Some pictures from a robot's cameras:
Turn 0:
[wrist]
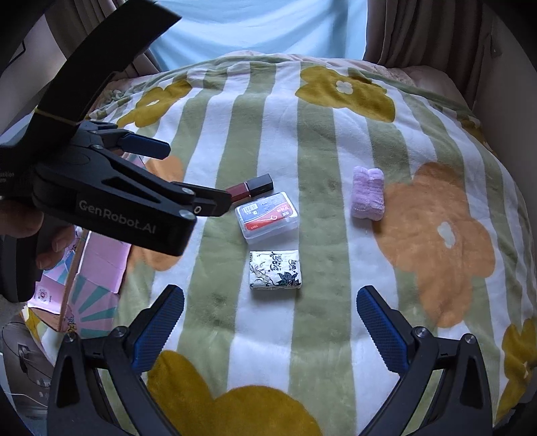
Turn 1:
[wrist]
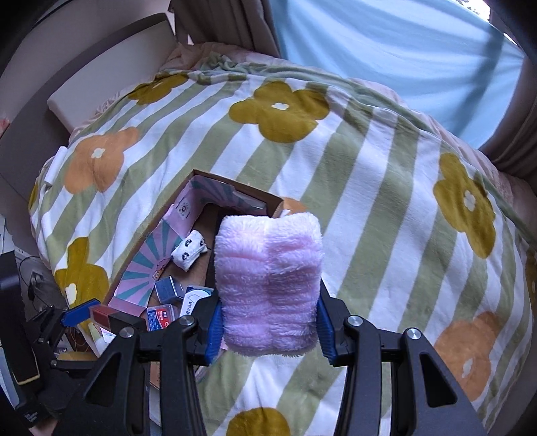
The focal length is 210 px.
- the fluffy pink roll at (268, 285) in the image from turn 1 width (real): 48 mm
